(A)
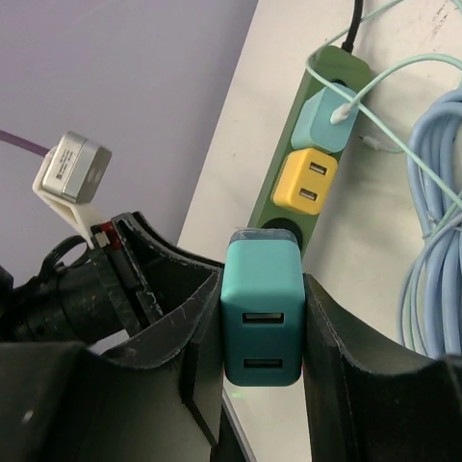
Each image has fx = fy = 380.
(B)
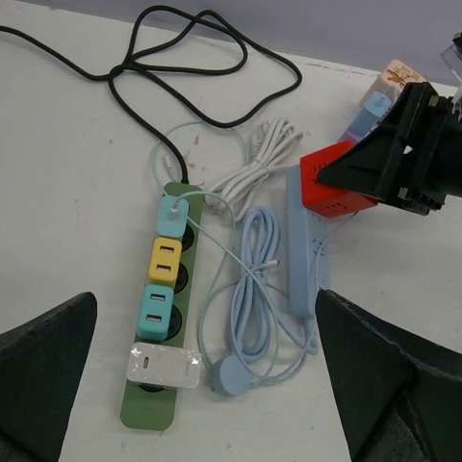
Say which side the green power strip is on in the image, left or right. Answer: left
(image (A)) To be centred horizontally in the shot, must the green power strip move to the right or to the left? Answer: left
